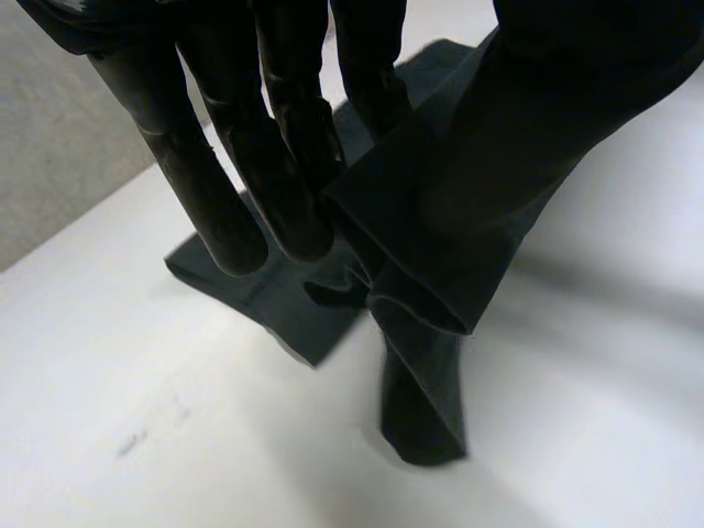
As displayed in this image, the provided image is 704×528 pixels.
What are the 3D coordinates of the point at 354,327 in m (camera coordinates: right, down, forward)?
(0.001, 0.048, 0.346)

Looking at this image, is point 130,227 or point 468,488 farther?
point 130,227

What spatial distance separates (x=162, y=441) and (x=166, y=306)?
0.540 ft

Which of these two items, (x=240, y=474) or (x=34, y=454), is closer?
(x=240, y=474)

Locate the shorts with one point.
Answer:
(464, 277)

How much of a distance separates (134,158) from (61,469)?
593 millimetres

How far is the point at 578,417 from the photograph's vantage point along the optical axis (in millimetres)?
250

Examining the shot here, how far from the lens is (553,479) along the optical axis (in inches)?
9.22

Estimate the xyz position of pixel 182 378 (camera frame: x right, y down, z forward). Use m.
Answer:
(-0.149, 0.097, 0.375)

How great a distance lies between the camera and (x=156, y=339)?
1.404 ft

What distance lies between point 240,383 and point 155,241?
31.9cm

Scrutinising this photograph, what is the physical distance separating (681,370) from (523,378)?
8.9 cm

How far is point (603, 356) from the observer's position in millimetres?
268

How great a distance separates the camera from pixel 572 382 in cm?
26.4

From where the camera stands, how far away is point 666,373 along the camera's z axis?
0.253m

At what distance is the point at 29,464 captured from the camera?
371mm

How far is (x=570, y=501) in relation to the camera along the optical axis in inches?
8.89

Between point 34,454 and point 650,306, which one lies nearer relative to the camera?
point 650,306
